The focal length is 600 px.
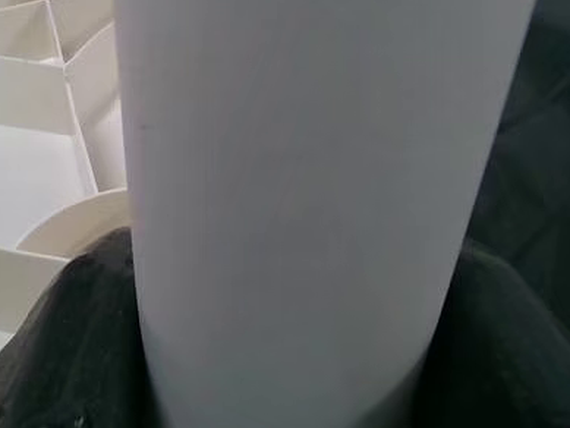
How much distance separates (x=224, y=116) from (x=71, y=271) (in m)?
0.028

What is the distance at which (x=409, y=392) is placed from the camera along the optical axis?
6.8 centimetres

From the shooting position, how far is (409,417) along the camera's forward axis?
2.80 inches

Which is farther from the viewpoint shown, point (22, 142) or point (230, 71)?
point (22, 142)

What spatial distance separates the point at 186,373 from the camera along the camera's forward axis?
62 millimetres

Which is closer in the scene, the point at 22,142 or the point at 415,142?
the point at 415,142

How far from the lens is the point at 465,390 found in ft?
0.213

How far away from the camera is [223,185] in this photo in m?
0.054

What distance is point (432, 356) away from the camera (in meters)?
0.069

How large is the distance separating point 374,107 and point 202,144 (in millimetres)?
16

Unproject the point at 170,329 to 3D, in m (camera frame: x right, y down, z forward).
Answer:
(-0.012, 0.012, 0.061)

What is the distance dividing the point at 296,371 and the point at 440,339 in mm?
18

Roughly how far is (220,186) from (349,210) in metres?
0.012

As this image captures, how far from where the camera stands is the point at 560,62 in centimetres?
33.3

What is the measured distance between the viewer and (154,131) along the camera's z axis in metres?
0.056

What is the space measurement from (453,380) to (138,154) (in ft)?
0.134

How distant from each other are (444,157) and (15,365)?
47mm

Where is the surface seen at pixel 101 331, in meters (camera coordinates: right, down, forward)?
(-0.019, 0.012, 0.059)

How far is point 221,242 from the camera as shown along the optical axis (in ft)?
0.181

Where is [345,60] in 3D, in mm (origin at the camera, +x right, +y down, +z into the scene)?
(5, -13, 51)

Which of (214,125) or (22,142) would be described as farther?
(22,142)
